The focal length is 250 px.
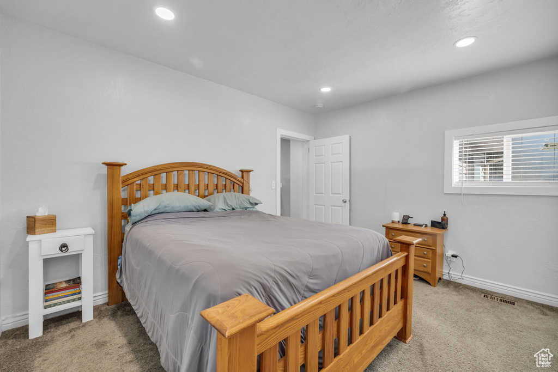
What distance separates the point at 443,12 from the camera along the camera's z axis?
72.3 inches

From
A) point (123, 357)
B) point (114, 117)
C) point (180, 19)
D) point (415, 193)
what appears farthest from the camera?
point (415, 193)

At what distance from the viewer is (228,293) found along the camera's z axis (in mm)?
911

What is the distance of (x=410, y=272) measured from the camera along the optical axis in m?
1.78

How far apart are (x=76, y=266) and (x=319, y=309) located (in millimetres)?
2313

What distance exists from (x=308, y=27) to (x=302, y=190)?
299 centimetres

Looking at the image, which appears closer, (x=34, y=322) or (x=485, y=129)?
(x=34, y=322)

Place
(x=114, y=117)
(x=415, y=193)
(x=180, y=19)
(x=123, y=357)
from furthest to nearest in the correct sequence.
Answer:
1. (x=415, y=193)
2. (x=114, y=117)
3. (x=180, y=19)
4. (x=123, y=357)

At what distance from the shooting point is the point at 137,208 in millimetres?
2207

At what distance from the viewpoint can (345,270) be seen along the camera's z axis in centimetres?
141

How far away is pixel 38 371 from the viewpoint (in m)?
1.50

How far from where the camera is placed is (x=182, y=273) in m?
1.10

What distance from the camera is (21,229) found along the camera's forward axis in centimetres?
201

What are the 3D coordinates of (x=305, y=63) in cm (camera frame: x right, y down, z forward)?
(28, -129, 264)

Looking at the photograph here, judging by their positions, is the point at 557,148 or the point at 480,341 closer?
the point at 480,341

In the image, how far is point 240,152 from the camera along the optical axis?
348 centimetres

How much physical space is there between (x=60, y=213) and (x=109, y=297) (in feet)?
2.84

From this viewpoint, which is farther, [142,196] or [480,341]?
[142,196]

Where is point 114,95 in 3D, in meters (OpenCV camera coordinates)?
(-1.60, -0.88, 2.43)

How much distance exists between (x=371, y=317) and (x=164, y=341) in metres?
1.16

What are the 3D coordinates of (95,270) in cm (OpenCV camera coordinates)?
(-171, 79, 234)

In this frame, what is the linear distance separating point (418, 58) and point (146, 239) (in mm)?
2924

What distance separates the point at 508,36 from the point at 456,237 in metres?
2.12
